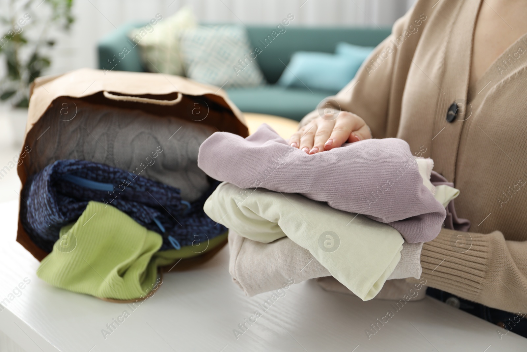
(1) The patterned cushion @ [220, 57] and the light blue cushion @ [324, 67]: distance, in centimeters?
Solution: 47.9 cm.
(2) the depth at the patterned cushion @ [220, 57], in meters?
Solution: 2.865 m.
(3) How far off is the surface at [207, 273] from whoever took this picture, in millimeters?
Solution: 1226 mm.
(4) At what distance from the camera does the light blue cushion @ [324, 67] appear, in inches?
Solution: 115.8 in.
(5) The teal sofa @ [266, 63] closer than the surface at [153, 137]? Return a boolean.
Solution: False
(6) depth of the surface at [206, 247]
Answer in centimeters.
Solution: 123.0 cm.
